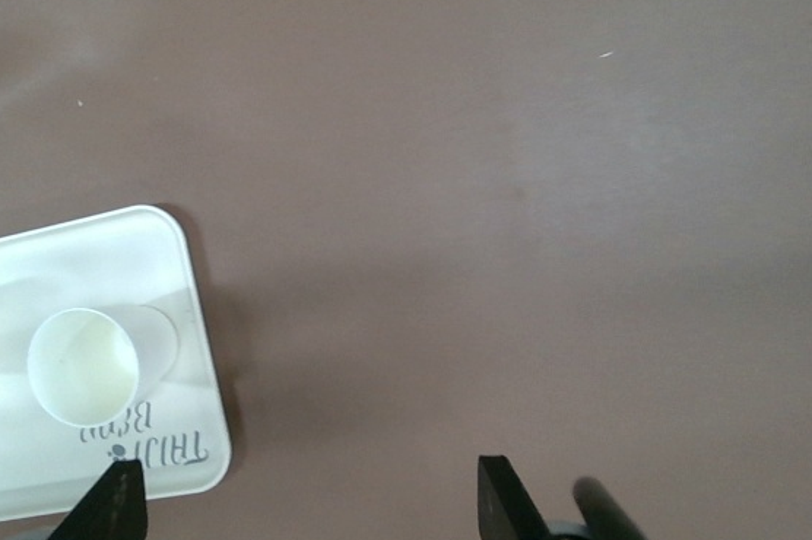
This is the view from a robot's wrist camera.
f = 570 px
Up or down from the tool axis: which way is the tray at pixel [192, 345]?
down
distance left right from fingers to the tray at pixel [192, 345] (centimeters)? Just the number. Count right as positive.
-10.4
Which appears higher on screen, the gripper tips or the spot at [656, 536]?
the gripper tips
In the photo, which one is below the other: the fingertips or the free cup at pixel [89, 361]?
the fingertips
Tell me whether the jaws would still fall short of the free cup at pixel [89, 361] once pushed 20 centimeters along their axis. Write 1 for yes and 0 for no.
1
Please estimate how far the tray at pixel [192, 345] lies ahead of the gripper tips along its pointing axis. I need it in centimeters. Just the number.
26.0
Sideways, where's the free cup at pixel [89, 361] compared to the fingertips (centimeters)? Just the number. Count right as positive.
-17.2
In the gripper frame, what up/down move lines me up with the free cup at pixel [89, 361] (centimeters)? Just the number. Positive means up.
-4.0
